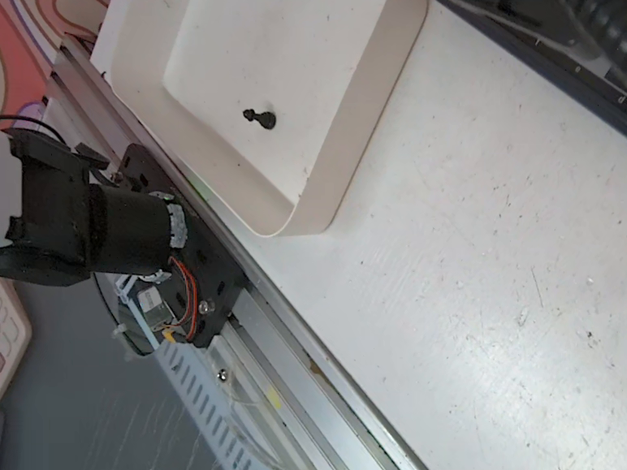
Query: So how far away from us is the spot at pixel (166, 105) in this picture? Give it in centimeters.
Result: Its depth is about 53.1 cm.
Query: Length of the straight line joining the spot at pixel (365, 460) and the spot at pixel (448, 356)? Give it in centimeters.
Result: Estimated: 8.8 cm.
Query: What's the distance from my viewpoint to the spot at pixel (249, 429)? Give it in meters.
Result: I'd estimate 0.417 m.
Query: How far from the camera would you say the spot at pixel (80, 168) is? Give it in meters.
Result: Approximately 0.437 m.
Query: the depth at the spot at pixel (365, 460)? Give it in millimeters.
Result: Its depth is about 339 mm.
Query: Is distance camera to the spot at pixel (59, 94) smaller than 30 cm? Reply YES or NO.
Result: NO
